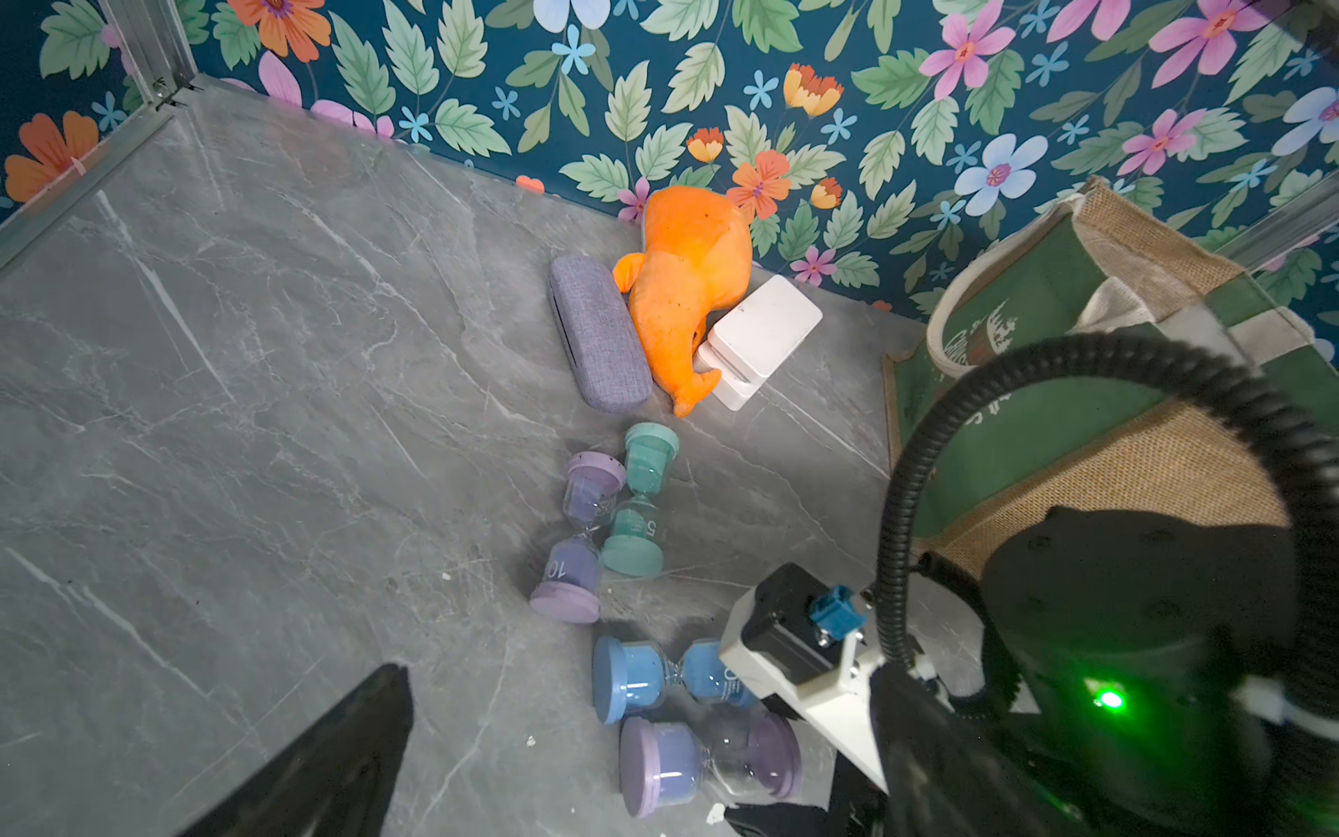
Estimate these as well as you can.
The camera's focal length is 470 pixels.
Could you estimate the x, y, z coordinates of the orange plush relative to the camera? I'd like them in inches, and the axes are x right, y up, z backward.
(1.5, 5.0, -16.7)

